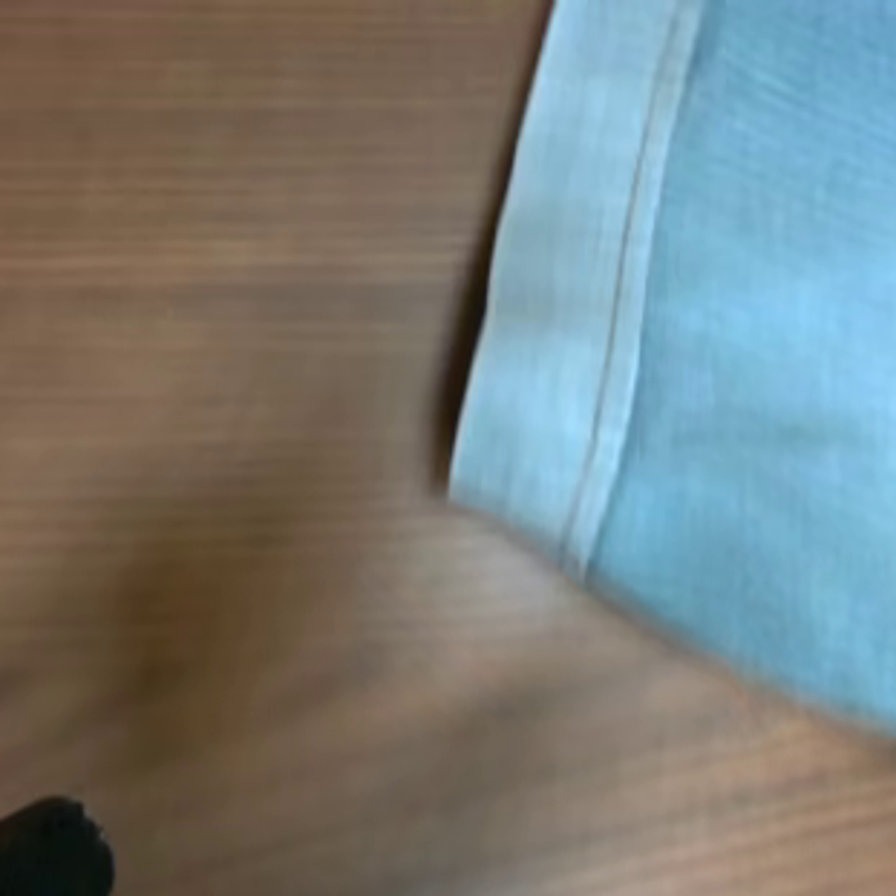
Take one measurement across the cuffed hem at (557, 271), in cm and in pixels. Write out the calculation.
True size ≈ 3.8 cm
Opposite edges: (492, 259), (642, 288)
Apparent size = √((642 - 492)² + (288 - 259)²) = 153 px
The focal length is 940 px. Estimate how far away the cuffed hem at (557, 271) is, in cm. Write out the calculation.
Depth = focal length · true size / apparent size = 940 · 3.8 / 153 = 23.3 cm
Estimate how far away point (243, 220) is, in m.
0.223
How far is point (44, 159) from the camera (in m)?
0.216
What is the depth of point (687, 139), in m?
0.237
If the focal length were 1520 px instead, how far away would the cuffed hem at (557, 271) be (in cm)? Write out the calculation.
Depth = focal length · true size / apparent size = 1520 · 3.8 / 153 = 37.8 cm
